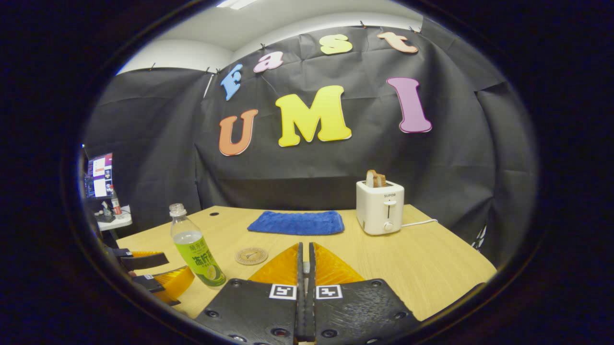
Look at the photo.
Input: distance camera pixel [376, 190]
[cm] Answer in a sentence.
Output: In this image, the depth of pixel [376, 190] is roughly 41.1 cm.
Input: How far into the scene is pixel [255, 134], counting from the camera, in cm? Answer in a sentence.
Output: Relative to the camera, pixel [255, 134] sits at a depth of 79.9 cm.
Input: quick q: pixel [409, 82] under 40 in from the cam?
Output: yes
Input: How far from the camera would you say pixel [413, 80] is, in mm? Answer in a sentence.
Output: From where the picture was taken, pixel [413, 80] is about 432 mm away.
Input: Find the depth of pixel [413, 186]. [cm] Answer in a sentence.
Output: From the viewpoint of this photo, pixel [413, 186] is 57.1 cm away.
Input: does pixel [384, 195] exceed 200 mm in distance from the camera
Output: yes
